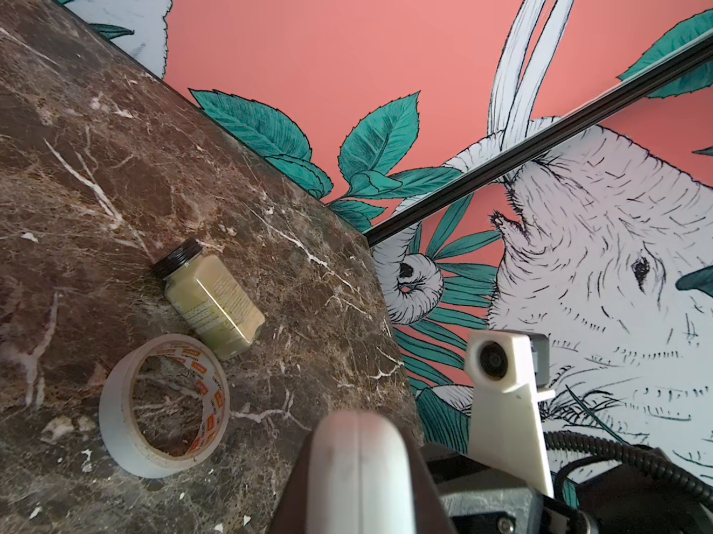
From the viewpoint, the surface at (670, 451) is farther than the white tape roll at (164, 406) by approximately 29.4 cm.
Relative to the camera, the beige bottle at (213, 305) sits at a depth of 32.2 cm.
Of the surface at (711, 1) and the surface at (223, 218), the one with the larger depth is the surface at (711, 1).
The range from the camera to the surface at (449, 2) is 50.8 cm.
The nearer to the camera, of the surface at (459, 285) and the surface at (192, 123), is the surface at (192, 123).
